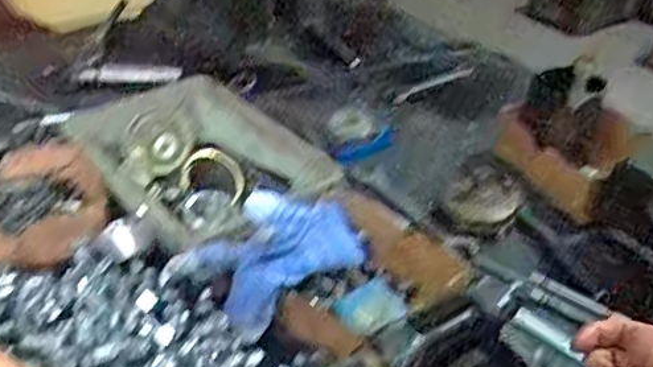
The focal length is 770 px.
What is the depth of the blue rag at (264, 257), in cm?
63.2
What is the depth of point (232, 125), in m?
0.723
